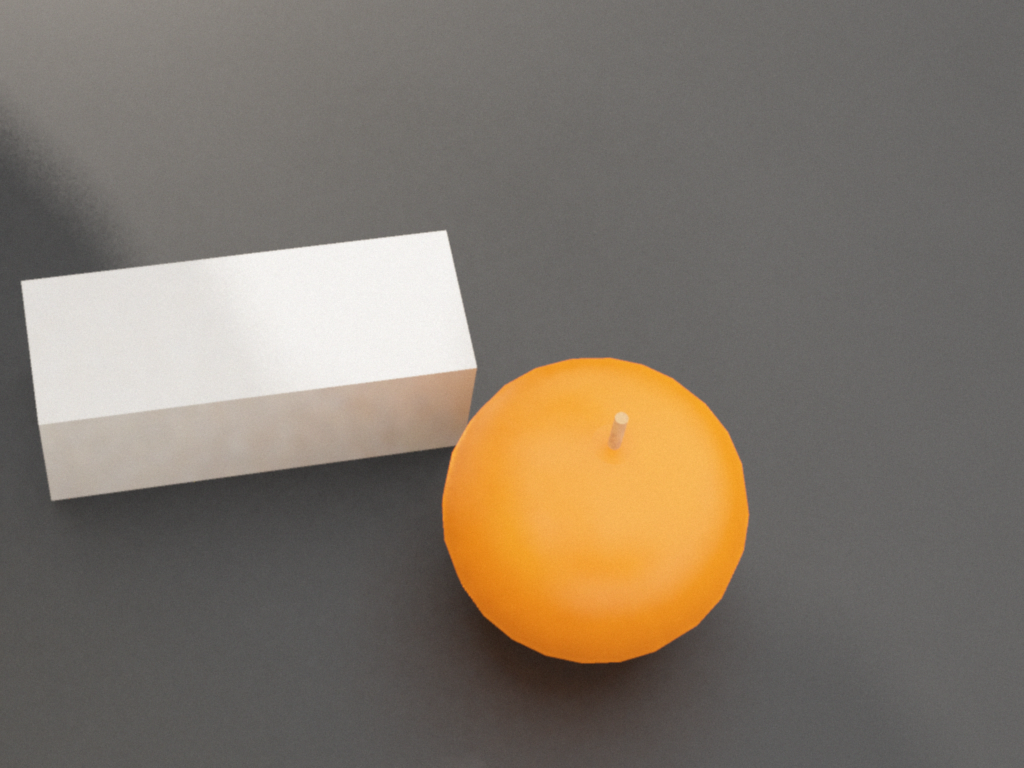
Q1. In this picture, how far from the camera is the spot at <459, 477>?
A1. 44.3 centimetres.

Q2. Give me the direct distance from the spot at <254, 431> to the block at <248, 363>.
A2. 1.6 centimetres.

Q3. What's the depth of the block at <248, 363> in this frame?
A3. 45.7 centimetres.

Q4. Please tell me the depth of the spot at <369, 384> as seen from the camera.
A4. 45.9 centimetres.

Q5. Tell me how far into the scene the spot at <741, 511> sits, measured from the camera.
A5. 44.4 centimetres.

